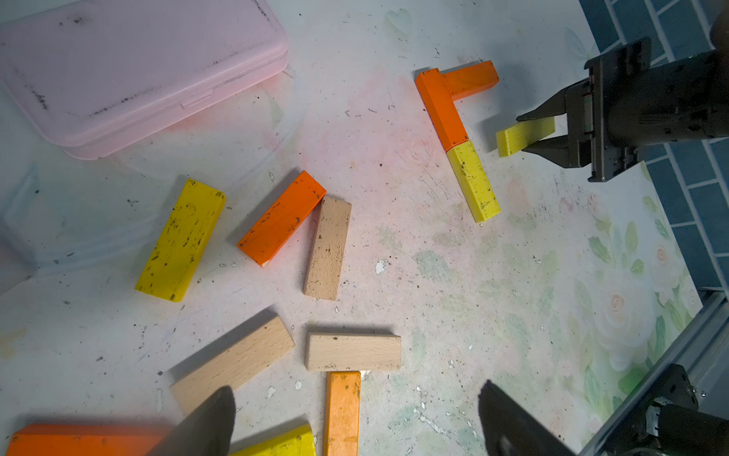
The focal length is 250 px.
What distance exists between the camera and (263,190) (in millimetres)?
237

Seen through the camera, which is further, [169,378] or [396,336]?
[396,336]

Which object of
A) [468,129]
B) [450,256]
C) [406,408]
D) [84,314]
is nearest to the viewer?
[84,314]

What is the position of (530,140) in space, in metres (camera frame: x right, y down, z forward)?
(0.205, -0.113, 0.301)

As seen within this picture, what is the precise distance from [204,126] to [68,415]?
0.23 meters

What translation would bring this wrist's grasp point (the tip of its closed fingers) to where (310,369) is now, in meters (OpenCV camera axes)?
(-0.040, 0.049, 0.122)

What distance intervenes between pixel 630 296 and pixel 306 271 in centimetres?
49.0

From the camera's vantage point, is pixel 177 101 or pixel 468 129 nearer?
pixel 177 101

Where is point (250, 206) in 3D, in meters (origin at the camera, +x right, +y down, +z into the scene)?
(-0.096, -0.031, 0.232)

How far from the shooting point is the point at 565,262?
35.1 cm

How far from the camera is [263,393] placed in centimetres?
21.7

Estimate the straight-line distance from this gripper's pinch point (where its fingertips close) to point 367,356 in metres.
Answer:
0.15

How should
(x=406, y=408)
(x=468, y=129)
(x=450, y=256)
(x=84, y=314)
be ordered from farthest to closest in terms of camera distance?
(x=468, y=129), (x=450, y=256), (x=406, y=408), (x=84, y=314)

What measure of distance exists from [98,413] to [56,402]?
26mm

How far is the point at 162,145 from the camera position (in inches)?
8.50

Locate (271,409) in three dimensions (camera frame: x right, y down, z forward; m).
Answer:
(-0.072, 0.132, 0.217)

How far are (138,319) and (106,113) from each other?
14.2 cm

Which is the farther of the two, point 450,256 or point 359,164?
point 450,256

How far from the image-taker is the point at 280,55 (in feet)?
0.77

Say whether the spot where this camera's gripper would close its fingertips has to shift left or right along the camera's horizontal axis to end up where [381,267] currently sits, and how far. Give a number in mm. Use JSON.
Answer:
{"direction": "right", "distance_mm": 25}

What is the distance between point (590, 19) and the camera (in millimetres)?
474

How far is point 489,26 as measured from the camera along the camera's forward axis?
0.36 metres

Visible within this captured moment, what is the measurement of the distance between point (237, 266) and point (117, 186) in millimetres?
108

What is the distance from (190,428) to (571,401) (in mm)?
432

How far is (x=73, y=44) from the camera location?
0.18 metres

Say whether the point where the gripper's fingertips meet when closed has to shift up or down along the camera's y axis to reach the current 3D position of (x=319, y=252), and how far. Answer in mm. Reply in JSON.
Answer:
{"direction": "up", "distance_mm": 43}

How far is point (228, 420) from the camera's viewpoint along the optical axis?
3.43 inches
